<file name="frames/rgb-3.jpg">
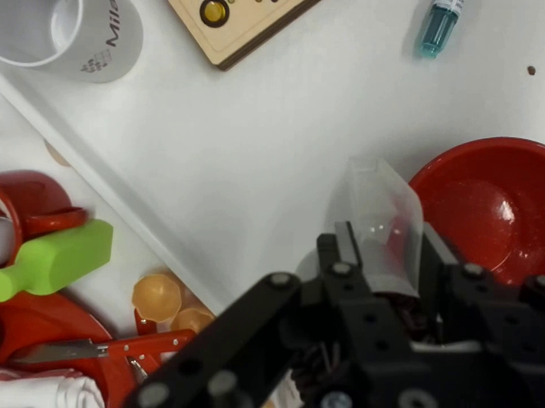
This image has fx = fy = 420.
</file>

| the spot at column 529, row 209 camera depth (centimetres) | 34 |
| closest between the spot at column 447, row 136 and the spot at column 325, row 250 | spot at column 325, row 250 |
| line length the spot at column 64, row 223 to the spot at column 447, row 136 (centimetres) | 33 |
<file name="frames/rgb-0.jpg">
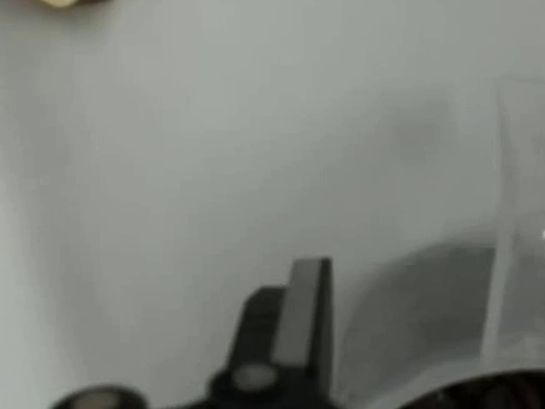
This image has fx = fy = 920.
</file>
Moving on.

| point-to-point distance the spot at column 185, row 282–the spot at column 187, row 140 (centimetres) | 4 |
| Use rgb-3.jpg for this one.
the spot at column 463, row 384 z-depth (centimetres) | 8 |
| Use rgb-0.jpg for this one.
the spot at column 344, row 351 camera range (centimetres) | 24 |
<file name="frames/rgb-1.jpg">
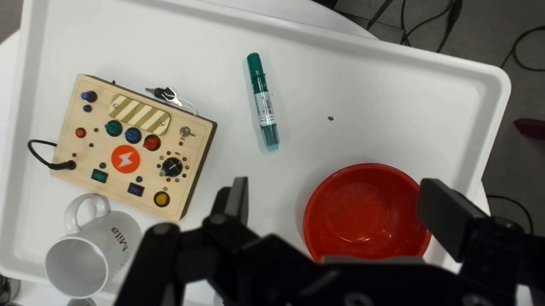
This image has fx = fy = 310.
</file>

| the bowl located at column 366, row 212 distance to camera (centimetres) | 45 |
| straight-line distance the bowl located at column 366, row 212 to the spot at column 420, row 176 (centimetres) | 9 |
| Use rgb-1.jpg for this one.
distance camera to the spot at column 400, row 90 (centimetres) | 43 |
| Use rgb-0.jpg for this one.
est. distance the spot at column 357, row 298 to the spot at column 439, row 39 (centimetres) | 7 |
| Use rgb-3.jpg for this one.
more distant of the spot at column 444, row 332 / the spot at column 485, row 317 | spot at column 444, row 332 |
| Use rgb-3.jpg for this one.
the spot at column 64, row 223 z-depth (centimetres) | 35 |
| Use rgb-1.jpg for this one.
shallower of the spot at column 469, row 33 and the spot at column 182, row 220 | spot at column 182, row 220 |
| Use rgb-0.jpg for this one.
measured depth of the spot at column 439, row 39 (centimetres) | 22 |
